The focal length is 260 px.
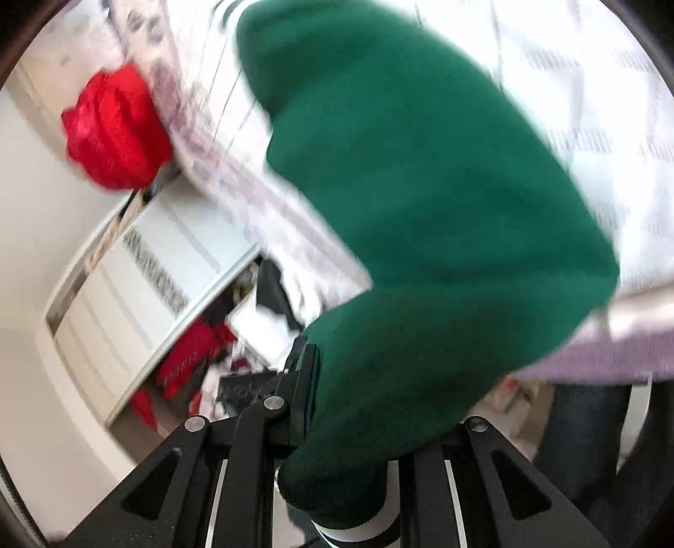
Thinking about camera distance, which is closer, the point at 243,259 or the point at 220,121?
the point at 220,121

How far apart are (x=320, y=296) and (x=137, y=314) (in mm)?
1382

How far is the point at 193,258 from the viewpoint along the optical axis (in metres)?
1.492

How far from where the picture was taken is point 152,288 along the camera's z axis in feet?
4.634

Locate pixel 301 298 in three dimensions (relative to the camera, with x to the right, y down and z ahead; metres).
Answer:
(-0.105, 0.050, 0.852)

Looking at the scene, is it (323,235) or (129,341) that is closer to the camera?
(323,235)

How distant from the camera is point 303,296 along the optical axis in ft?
2.800

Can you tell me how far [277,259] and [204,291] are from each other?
894 millimetres

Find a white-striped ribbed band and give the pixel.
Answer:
(362,531)

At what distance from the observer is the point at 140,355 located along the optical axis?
52.99 inches

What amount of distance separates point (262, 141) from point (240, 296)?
1.438 metres

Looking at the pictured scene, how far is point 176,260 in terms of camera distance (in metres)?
1.467

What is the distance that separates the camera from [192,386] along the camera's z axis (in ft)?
5.259

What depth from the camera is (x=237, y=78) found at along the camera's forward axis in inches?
11.61

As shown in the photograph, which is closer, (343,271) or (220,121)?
(220,121)

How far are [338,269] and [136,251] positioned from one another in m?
1.584

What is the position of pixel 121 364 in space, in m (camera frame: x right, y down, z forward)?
(-1.492, 0.568, 1.292)

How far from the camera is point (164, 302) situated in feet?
4.672
